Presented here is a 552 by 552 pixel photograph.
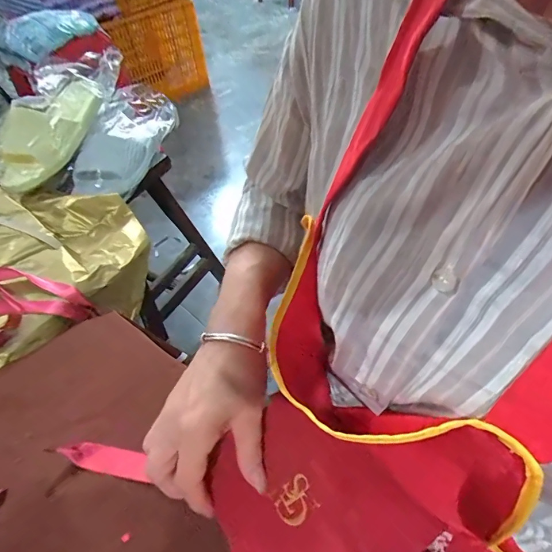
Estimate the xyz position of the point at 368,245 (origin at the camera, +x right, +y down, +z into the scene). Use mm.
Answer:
(46, -15, 186)

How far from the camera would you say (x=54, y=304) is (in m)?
0.449

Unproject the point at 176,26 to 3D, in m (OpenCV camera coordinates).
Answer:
(-0.538, -1.351, 2.019)

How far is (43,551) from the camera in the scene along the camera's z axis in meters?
0.265

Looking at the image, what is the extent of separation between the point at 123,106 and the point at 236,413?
756 millimetres

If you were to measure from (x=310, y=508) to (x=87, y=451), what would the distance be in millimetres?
185

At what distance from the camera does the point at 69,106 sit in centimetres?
69.1

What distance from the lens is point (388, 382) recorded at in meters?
0.194

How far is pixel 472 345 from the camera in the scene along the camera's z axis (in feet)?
0.524

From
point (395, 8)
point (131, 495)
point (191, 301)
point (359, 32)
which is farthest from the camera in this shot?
point (191, 301)

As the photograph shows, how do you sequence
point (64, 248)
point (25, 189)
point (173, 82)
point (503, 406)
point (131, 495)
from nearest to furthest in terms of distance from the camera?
point (503, 406) < point (131, 495) < point (64, 248) < point (25, 189) < point (173, 82)

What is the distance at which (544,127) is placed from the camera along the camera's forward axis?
0.426 ft

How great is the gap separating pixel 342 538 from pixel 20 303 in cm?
40.9

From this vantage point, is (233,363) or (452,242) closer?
(452,242)

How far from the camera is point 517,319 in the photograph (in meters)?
0.148

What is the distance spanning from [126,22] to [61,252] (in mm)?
1775

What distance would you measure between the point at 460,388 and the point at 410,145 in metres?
0.113

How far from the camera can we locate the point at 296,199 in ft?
1.102

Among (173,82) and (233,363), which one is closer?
(233,363)

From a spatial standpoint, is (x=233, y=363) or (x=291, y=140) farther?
(x=291, y=140)

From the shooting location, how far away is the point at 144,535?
0.270 meters

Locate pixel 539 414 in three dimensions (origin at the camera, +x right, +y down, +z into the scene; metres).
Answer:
(0.096, 0.051, 0.136)

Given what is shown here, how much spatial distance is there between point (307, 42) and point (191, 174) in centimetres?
156.8
